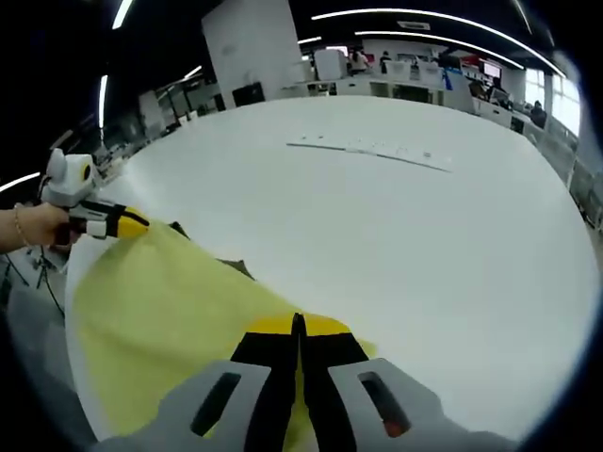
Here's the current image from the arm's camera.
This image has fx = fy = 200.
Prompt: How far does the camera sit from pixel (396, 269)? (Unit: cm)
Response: Approx. 13.9 centimeters.

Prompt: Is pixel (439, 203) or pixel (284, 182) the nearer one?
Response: Pixel (439, 203).

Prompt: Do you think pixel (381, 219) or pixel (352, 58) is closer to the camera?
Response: Pixel (381, 219).

